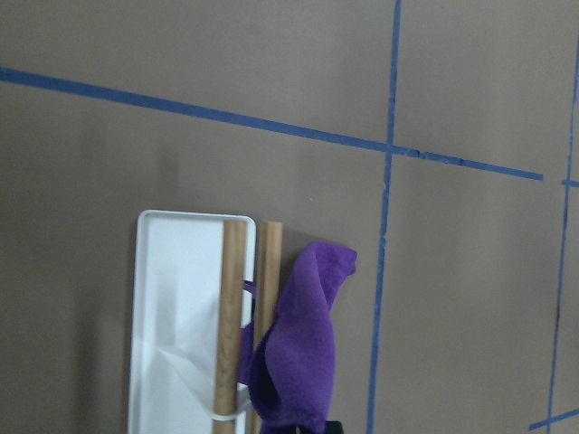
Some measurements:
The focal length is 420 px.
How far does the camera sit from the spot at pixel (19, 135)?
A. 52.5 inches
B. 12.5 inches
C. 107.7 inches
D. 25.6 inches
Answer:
B
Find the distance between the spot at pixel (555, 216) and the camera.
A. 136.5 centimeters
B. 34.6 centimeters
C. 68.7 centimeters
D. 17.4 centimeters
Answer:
C
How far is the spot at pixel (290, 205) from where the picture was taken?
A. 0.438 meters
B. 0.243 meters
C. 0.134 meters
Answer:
A
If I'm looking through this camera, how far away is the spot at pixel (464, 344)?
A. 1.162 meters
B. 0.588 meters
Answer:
B
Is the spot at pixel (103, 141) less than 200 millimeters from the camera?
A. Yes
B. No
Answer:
B
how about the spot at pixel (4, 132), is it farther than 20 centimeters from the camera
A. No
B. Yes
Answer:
B
